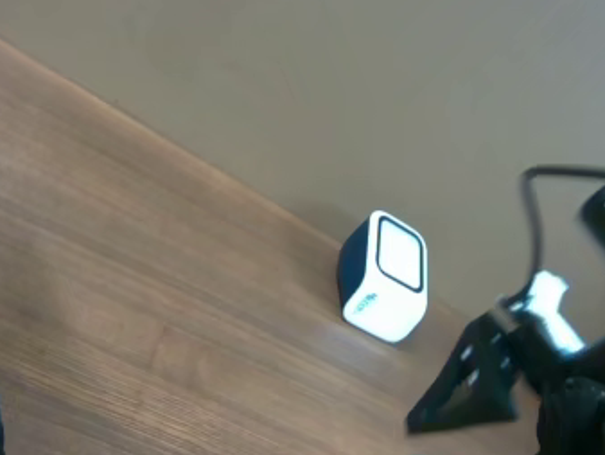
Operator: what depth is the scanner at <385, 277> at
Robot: ~63 centimetres
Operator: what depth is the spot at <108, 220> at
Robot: ~52 centimetres
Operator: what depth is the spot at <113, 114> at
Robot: ~64 centimetres
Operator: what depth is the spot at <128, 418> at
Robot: ~39 centimetres
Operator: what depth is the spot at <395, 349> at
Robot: ~66 centimetres
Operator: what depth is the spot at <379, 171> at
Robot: ~71 centimetres
